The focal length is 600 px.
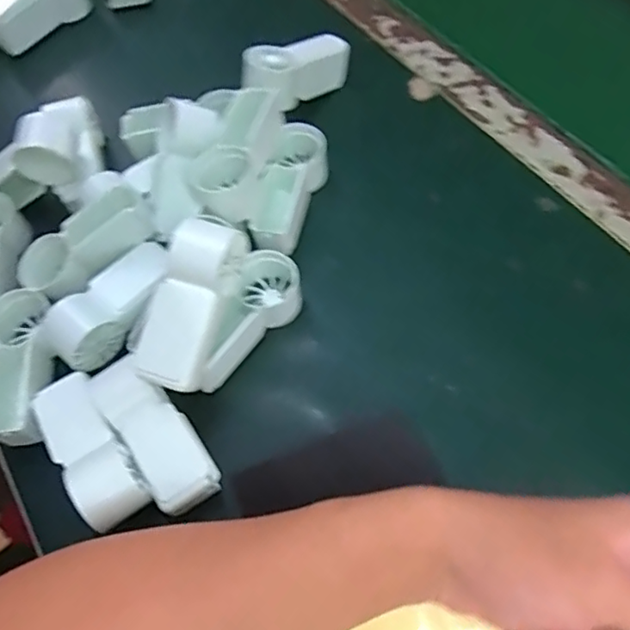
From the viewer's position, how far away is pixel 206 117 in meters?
0.385

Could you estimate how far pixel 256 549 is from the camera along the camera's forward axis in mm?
264

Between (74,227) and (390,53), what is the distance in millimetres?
295

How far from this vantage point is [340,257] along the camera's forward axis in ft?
1.345

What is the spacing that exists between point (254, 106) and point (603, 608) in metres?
0.325

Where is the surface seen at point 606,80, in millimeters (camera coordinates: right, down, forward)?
(283, -228, 581)

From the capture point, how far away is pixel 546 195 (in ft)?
1.365

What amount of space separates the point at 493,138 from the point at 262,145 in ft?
0.575

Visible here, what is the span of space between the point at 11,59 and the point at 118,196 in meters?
0.268

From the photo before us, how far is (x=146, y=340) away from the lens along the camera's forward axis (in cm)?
31.8

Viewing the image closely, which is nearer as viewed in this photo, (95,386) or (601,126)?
(95,386)

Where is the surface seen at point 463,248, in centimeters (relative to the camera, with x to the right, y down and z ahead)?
(10.0, -4.5, 40.4)

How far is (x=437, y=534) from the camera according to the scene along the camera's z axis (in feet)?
0.823

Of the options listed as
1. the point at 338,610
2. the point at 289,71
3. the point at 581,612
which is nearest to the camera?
the point at 581,612

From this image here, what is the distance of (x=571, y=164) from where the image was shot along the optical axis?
42.8cm

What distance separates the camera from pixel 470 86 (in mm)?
474

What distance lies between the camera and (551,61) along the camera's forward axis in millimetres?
581

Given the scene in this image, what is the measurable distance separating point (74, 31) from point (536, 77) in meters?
0.443

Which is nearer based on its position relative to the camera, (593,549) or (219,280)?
(593,549)

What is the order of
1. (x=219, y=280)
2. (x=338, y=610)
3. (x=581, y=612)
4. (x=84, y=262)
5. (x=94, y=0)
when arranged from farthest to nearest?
(x=94, y=0)
(x=84, y=262)
(x=219, y=280)
(x=338, y=610)
(x=581, y=612)

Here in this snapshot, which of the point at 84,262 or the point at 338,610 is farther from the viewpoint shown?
the point at 84,262

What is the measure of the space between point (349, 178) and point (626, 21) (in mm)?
343

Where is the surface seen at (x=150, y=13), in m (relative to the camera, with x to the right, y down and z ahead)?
(-0.161, -0.295, 0.585)
